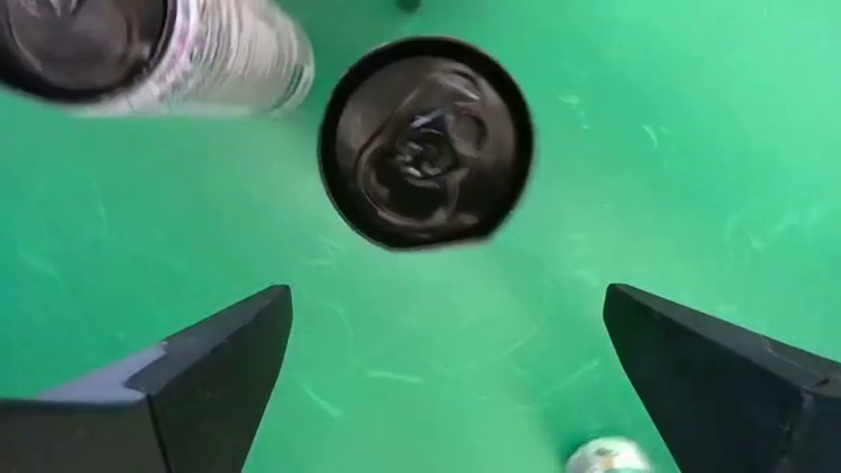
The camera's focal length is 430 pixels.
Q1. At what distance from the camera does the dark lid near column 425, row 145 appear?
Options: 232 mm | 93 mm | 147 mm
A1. 147 mm

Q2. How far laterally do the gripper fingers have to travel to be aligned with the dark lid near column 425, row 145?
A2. 9 mm to the left.

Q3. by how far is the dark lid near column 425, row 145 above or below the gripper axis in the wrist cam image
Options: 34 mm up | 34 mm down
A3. 34 mm up

